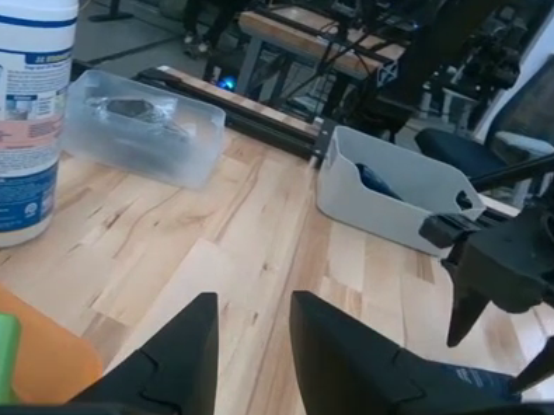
**Question:** Could you tell me how far apart point 262,10 and point 161,27 really are? (Unit: cm) Round it. Don't use digits.
**Answer:** three hundred forty-eight centimetres

**Question:** Which is the closer of the two, point 117,182 or point 358,9?
**Answer:** point 117,182

**Question:** At what distance from the camera does point 261,164 appear? (Unit: cm) Round it. Don't use digits.
**Answer:** sixty-seven centimetres

**Question:** Distance from camera: which is greater, point 262,10 or point 519,100?
**Answer:** point 519,100

**Question:** Point 161,27 — depth? (Unit: cm) Round it. Don't use digits.
**Answer:** five hundred fourteen centimetres

